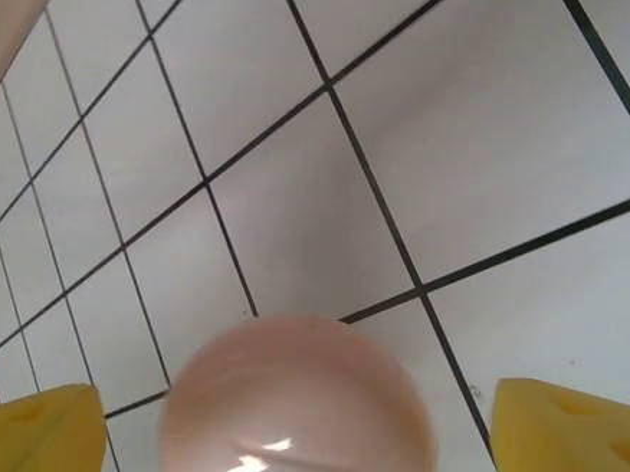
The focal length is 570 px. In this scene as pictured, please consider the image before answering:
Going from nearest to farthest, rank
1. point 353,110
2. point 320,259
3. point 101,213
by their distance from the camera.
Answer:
point 353,110 < point 320,259 < point 101,213

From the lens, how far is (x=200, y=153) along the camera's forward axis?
0.319m

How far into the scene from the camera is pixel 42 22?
416 millimetres

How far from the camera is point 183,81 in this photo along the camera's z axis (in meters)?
0.320

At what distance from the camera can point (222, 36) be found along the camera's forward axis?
0.296 metres

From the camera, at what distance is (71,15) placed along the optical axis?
1.277 feet

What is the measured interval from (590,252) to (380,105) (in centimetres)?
10.0

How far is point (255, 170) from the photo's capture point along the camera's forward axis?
11.54 inches

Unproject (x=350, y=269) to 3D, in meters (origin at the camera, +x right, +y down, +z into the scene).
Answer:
(0.016, 0.015, 0.263)

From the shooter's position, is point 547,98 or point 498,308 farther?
point 498,308

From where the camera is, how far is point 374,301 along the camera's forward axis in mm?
257

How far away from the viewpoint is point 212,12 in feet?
0.977

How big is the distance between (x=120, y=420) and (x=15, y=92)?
0.928ft

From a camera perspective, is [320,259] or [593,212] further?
[320,259]

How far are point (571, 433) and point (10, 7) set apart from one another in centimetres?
51.3

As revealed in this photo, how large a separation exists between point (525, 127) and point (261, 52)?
13.8cm

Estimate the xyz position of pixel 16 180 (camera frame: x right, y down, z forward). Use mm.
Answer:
(-260, -48, 478)

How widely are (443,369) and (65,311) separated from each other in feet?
1.071

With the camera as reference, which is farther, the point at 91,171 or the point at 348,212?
the point at 91,171

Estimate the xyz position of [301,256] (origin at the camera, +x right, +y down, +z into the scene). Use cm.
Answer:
(-0.7, 1.0, 28.1)

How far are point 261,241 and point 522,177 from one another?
0.453ft

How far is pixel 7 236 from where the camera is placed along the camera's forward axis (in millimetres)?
502

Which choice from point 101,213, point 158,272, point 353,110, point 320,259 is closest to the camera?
point 353,110
